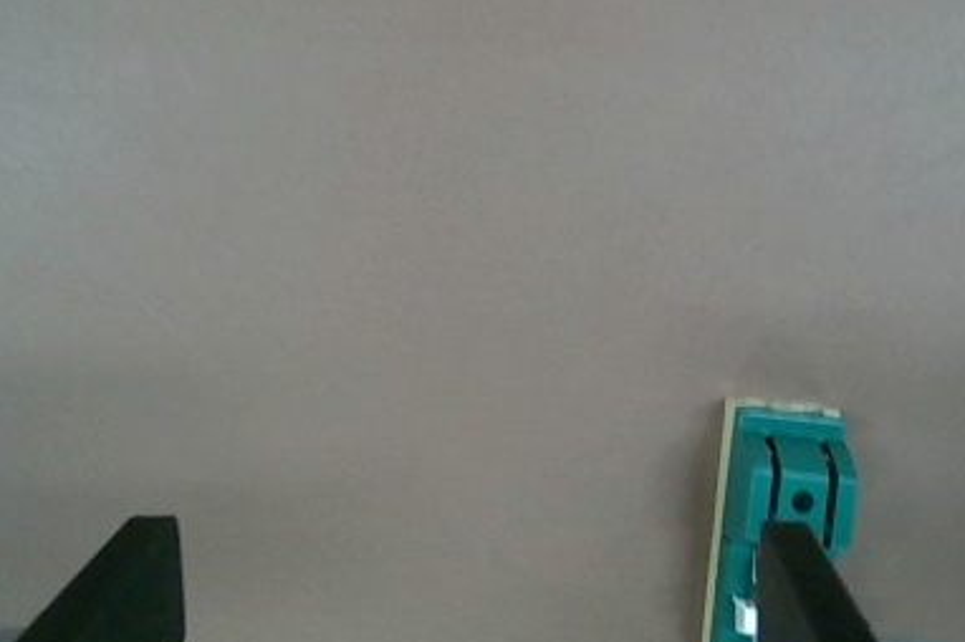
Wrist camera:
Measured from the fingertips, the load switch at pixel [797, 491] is 23.3 centimetres away.
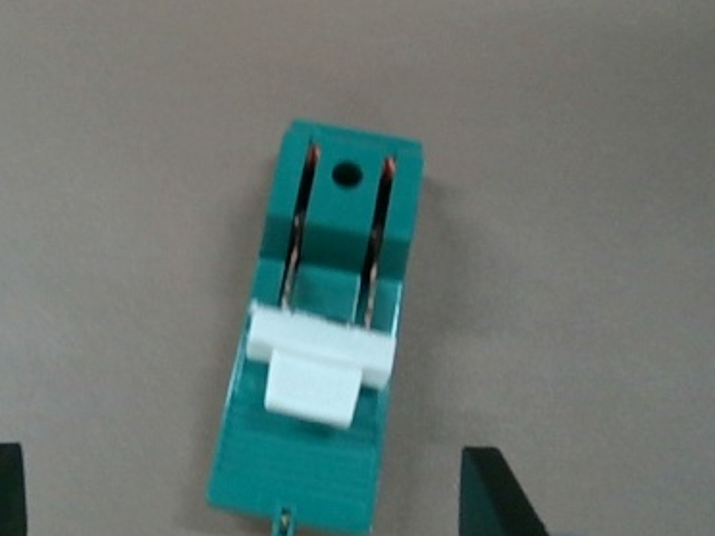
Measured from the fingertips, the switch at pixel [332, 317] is 5.5 centimetres away.
